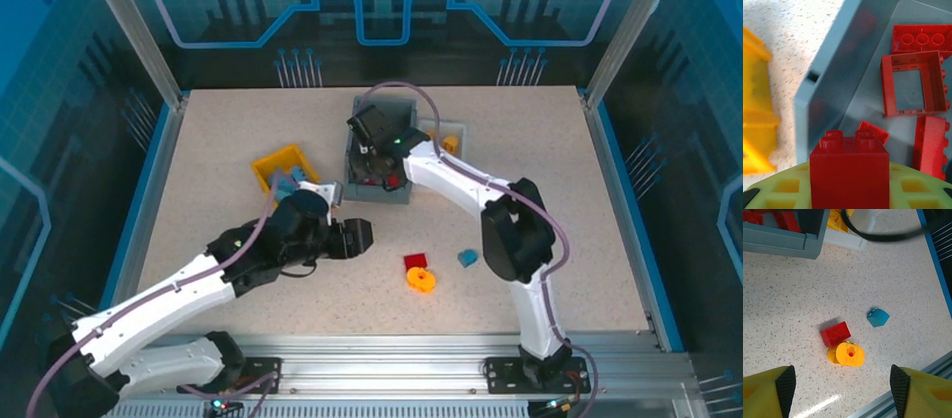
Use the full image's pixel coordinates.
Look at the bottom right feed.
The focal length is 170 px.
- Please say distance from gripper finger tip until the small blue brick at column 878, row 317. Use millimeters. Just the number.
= 286
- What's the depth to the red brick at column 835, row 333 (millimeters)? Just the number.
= 306
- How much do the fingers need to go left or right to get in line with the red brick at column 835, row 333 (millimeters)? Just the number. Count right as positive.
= -15
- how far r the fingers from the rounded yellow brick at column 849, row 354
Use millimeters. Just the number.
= 211
